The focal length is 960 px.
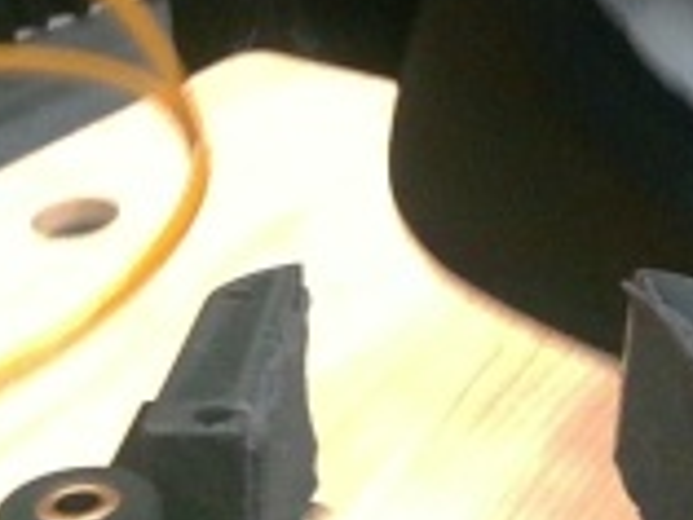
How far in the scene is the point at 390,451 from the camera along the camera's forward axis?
0.382 m

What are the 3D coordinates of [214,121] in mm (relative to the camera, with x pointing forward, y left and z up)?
(654, 88, 92)

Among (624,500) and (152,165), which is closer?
(624,500)

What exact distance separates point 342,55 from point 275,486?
1.624 metres

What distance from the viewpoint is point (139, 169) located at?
0.601 m

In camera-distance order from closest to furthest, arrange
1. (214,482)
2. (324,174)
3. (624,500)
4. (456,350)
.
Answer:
(214,482), (624,500), (456,350), (324,174)

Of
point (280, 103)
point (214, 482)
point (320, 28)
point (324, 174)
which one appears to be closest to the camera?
point (214, 482)

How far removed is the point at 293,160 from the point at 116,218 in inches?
4.58

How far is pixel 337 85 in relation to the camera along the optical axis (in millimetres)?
698

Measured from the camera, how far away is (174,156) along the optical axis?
0.614 m

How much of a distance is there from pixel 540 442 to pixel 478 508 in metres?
0.045

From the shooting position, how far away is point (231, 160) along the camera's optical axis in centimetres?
60.7

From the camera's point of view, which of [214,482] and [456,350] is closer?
[214,482]

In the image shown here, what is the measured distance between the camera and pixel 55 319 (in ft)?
1.542

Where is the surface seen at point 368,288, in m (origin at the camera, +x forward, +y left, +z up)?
(0.479, -0.011, -0.015)

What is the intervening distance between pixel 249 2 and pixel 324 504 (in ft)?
4.604

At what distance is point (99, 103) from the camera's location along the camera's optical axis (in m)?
2.193

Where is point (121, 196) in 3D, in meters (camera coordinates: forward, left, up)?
(0.573, 0.132, 0.037)

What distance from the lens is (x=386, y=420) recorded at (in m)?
0.397

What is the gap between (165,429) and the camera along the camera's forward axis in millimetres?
74

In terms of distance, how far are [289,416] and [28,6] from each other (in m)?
2.592

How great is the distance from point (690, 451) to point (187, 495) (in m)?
0.045
